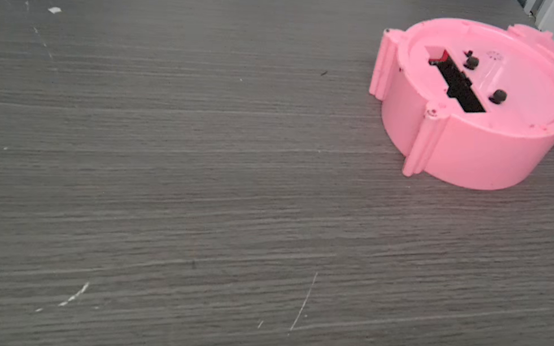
how far apart pixel x=509, y=50 and the pink round toy at x=479, y=106
Use metres. A rough figure will do.
Answer: ~0.06 meters.
If you stretched a string from pixel x=37, y=62 straight to pixel x=113, y=166, how long would it be? Use metres. A rough figure will do.
Answer: ~0.10 meters.
What's the depth of pixel x=295, y=210 in this frame? Use metres. A rough figure will do.
Answer: ~0.19 meters.
Which lies at the greater depth: pixel x=37, y=62 or the pink round toy at x=479, y=106?
Answer: Pixel x=37, y=62.
How far is pixel x=295, y=210 away from pixel x=348, y=139? Use metres. A rough figure will do.
Answer: ~0.06 meters.
Q: distance between pixel x=103, y=34 and pixel x=234, y=281? Use metres. A rough figure will do.
Answer: ~0.20 meters.
